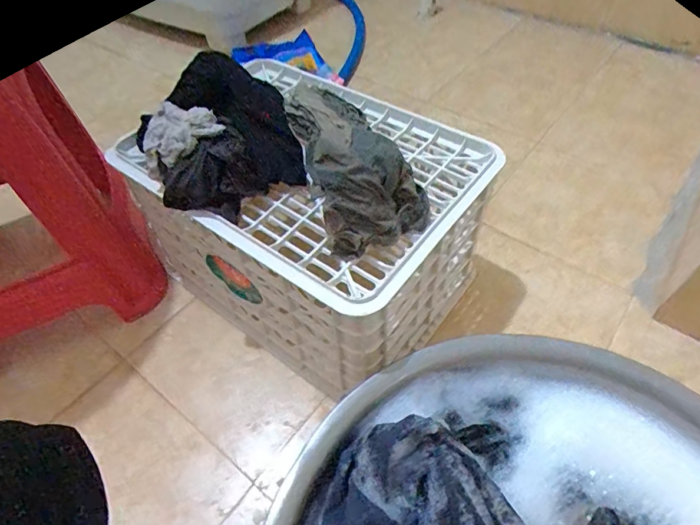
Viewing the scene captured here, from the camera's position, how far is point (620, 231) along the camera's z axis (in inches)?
33.52

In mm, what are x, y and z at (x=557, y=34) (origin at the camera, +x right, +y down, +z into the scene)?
(632, -695, 1359)

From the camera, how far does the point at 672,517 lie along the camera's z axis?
0.451m

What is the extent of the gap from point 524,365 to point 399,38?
1104 mm

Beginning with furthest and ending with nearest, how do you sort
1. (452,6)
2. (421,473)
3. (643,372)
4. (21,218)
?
(452,6) > (21,218) > (643,372) > (421,473)

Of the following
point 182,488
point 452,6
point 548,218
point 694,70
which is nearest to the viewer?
point 182,488

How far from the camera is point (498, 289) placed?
768mm

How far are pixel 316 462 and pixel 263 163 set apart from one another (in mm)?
352

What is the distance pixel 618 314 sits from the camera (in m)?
0.736

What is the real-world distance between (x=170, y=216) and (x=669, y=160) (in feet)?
3.383

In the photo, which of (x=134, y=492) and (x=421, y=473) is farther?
(x=134, y=492)

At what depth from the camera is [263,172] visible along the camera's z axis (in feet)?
1.847

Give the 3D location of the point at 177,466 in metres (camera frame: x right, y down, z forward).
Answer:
(-0.241, 0.285, 0.623)

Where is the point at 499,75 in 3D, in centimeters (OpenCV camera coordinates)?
(40.0, -50.2, 119.5)

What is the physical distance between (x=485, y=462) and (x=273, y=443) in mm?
294

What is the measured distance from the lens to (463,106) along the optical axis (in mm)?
1094

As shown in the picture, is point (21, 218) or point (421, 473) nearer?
point (421, 473)

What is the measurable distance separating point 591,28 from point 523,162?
0.765 metres

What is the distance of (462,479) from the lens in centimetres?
41.3

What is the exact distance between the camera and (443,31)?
53.62 inches

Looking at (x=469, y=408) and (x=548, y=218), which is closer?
(x=469, y=408)

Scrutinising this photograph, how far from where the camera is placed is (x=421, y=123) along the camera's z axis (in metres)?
0.650

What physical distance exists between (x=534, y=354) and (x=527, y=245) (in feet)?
1.123
